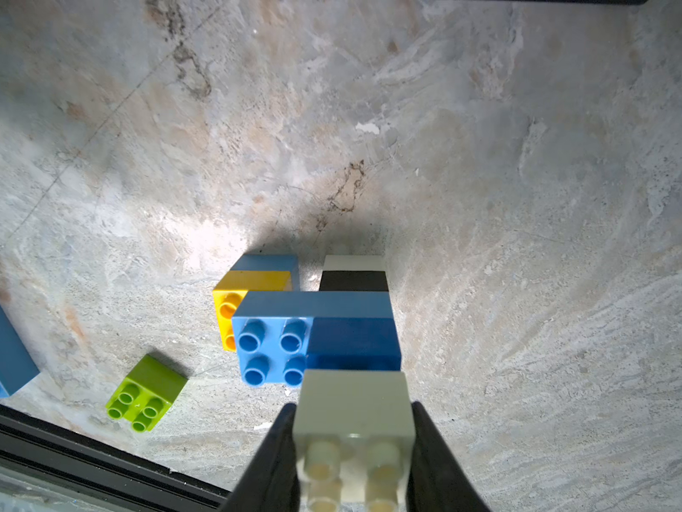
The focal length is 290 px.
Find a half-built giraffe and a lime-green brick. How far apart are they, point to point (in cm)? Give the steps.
Half-built giraffe: at (311, 327), depth ≈ 10.4 cm
Lime-green brick: at (145, 395), depth ≈ 18.3 cm
Gap across the image ≈ 13.1 cm
Depth gap = 18.3 - 10.4 = 7.9 cm
Straight-line distance = √(gap across the image² + depth gap²) = √(13.1² + 7.9²) = 15.3 cm
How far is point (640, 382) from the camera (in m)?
0.217
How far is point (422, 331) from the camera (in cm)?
19.2
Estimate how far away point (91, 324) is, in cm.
18.4
